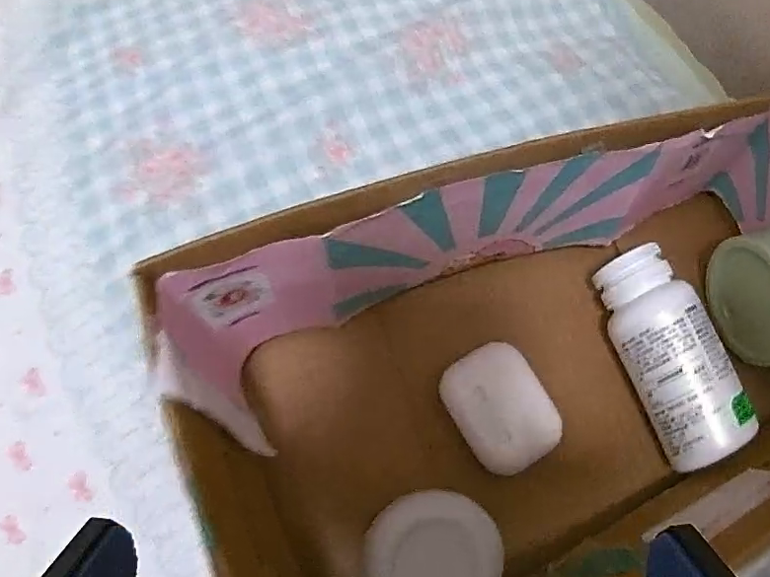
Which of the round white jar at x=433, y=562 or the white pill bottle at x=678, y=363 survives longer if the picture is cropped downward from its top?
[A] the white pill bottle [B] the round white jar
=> B
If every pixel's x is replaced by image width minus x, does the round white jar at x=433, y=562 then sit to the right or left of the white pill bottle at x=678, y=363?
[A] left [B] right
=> B
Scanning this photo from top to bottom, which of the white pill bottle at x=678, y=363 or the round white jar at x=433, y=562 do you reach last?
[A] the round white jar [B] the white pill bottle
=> A
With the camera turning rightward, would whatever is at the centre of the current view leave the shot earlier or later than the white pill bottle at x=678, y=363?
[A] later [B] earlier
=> B
